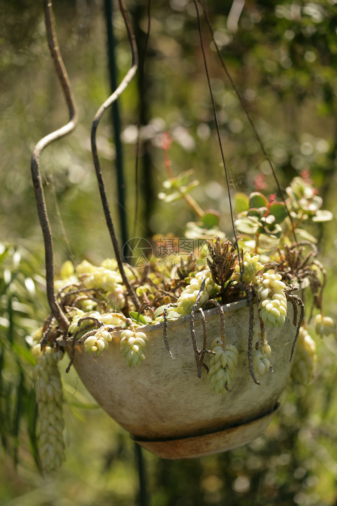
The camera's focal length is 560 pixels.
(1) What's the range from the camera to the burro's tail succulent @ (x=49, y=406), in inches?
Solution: About 27.2 inches.
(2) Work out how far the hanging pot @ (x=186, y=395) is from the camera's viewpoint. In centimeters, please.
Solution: About 63.5 centimeters.
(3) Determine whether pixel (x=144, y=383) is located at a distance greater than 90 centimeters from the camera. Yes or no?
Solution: No.
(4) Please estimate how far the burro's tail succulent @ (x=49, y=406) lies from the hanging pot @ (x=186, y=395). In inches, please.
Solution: About 6.9 inches.
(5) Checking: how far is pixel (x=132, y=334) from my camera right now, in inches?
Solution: About 23.5 inches.
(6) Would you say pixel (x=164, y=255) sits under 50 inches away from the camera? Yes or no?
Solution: Yes.
